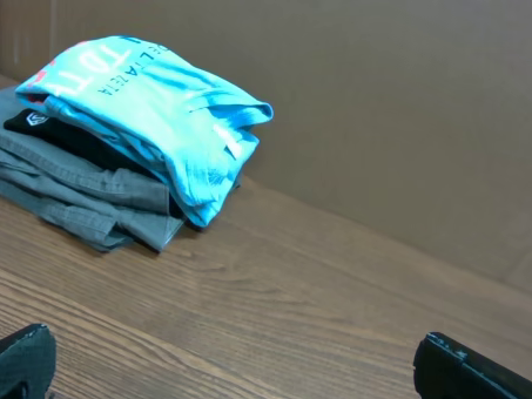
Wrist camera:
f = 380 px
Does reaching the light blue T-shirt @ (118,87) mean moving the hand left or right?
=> left
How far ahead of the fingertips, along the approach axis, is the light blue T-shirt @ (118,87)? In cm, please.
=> approximately 33.7 centimeters
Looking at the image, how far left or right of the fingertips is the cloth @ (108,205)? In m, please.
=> left: 0.125 meters
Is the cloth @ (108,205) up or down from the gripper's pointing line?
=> down
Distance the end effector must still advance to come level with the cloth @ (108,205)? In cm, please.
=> approximately 25.9 centimeters
